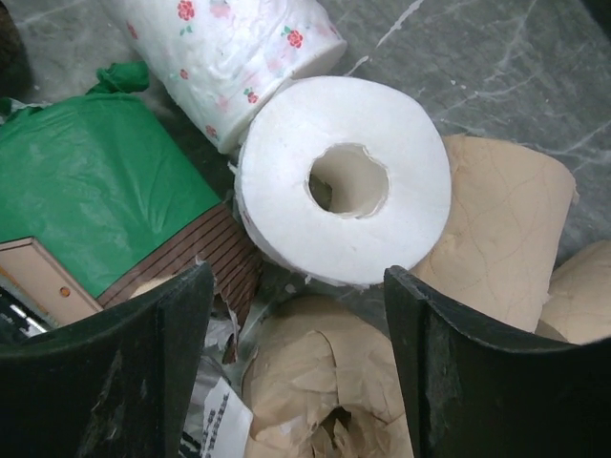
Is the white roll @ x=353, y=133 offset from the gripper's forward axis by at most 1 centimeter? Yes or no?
No.
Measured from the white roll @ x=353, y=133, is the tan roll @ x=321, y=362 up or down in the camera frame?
Down.
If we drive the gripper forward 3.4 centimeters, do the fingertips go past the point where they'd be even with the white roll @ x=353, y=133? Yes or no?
No.
